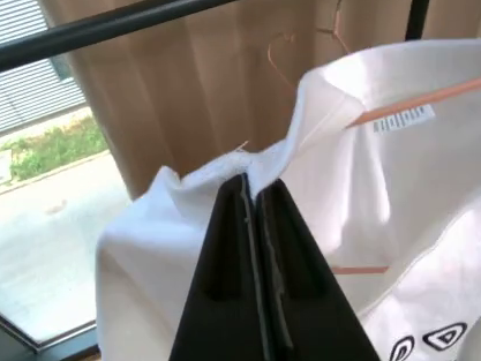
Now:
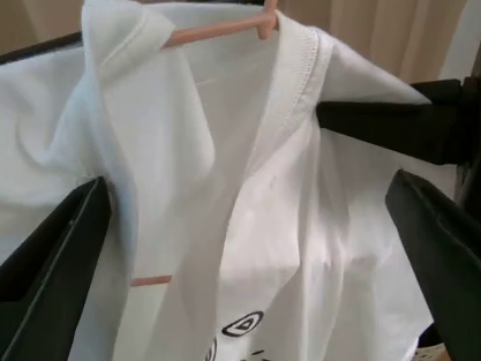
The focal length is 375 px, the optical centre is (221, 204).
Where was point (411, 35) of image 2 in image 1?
out of view
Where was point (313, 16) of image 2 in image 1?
out of view
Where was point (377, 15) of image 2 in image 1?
out of view
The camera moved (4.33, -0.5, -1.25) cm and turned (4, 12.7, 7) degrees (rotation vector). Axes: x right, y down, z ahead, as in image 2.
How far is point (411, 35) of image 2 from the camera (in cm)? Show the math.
Same point in image 1: out of view, so can't triangulate
Estimated depth: about 97.8 cm
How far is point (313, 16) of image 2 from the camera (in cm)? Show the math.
Same point in image 1: out of view, so can't triangulate
Estimated depth: about 79.4 cm
